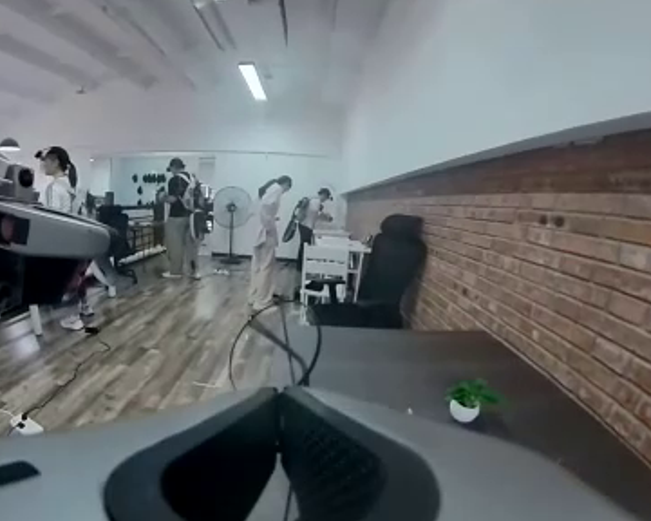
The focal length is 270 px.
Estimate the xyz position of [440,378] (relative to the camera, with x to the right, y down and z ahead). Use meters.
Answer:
(0.314, 0.314, 0.693)

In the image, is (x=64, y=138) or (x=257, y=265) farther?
(x=64, y=138)

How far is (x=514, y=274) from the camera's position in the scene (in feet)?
3.046

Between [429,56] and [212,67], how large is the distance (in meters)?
4.068

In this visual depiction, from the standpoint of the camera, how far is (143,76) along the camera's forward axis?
373.6 centimetres

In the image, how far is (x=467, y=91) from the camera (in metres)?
0.985

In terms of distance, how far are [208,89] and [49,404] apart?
5038 millimetres

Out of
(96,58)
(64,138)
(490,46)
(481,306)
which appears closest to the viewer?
(490,46)

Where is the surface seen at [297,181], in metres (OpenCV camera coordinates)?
(-0.484, -1.426, 4.804)

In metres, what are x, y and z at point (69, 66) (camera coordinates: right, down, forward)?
(-4.297, -3.453, 2.834)

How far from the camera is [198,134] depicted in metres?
4.278

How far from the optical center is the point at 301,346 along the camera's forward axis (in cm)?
80.1

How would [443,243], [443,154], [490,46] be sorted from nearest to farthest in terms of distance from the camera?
[490,46] < [443,154] < [443,243]

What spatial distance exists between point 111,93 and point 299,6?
4140 millimetres

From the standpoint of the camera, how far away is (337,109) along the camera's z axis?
4.509m

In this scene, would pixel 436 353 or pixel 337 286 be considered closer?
pixel 436 353

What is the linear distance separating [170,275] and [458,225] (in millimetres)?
3951

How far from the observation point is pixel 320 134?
15.123 feet

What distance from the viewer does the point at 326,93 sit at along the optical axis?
4344 mm

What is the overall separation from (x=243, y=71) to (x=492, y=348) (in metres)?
3.842

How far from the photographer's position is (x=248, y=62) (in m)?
2.823

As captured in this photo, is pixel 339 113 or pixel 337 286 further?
pixel 339 113

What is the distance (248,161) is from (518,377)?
15.786ft
